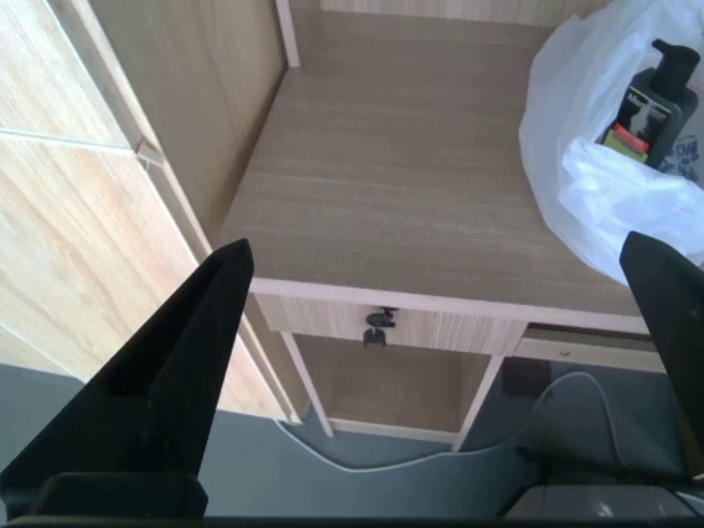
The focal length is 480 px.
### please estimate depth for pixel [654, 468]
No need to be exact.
Around 0.94 metres

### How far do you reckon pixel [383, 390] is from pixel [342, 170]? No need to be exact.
Around 0.57 metres

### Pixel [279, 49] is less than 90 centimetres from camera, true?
Yes

